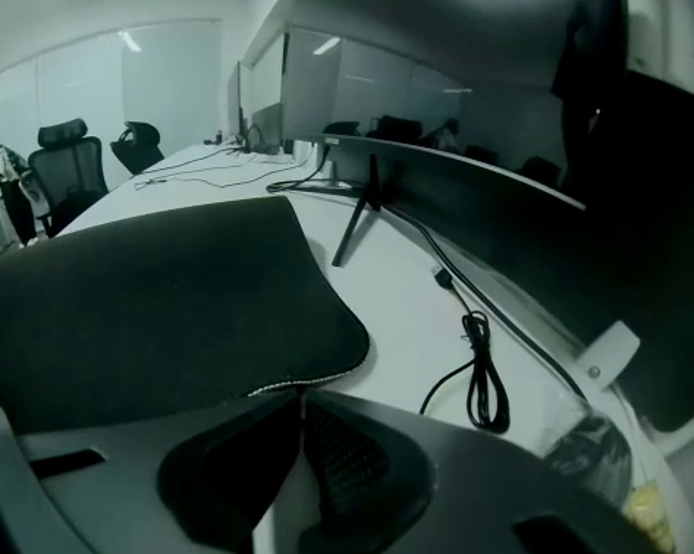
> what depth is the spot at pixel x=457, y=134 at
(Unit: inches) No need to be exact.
The spot at pixel x=457, y=134 sits about 6in away.
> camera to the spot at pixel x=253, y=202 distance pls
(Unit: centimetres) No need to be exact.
Close to 22cm.
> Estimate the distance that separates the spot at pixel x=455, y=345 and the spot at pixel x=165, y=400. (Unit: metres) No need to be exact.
About 0.21m.
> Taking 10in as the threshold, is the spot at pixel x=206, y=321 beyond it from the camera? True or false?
false
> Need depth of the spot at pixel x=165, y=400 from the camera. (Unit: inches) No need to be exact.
Its depth is about 4in.
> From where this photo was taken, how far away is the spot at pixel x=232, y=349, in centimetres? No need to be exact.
It's 12cm away.
